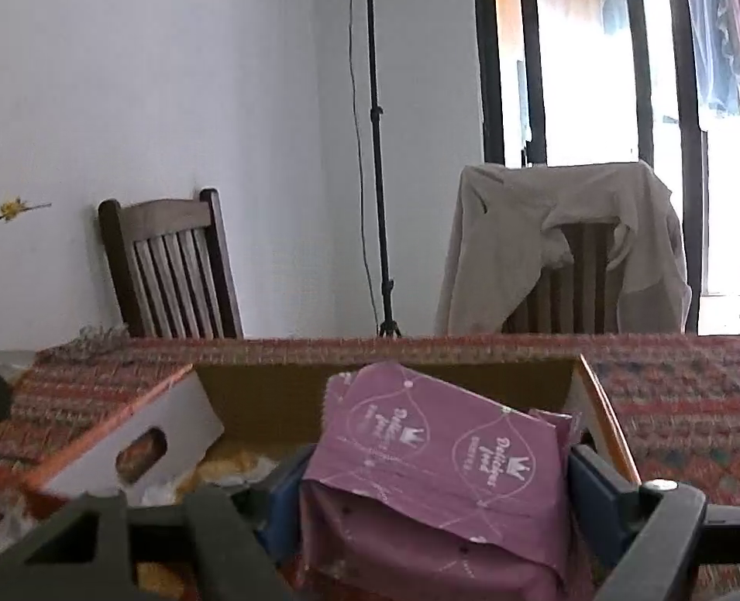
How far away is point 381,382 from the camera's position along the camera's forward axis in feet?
0.430

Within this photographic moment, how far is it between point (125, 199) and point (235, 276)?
1.533 feet

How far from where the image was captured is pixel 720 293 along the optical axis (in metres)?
3.136

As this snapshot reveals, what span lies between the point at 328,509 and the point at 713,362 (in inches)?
22.82

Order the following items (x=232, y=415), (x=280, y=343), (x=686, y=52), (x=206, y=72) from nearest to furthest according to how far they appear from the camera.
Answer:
1. (x=232, y=415)
2. (x=280, y=343)
3. (x=206, y=72)
4. (x=686, y=52)

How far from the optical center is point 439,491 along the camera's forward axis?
0.355ft

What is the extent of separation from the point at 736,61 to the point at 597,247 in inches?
67.06

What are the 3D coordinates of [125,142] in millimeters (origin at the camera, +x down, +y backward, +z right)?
(-314, -1049, -495)

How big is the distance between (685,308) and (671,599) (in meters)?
1.207

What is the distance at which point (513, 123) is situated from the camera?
2.013 meters

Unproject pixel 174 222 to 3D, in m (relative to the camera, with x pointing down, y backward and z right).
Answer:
(-0.165, -1.172, -0.418)

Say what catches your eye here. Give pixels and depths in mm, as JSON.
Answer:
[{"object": "purple snack packet", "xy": [444, 482], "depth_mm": 110}]

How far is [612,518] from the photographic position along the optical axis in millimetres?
89

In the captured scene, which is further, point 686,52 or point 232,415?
point 686,52

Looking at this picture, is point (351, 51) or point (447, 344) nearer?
point (447, 344)

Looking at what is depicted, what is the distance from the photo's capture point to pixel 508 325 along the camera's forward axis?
4.126 feet

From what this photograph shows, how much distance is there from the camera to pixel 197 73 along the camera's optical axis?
128.4 cm

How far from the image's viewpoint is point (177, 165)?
1.234 m
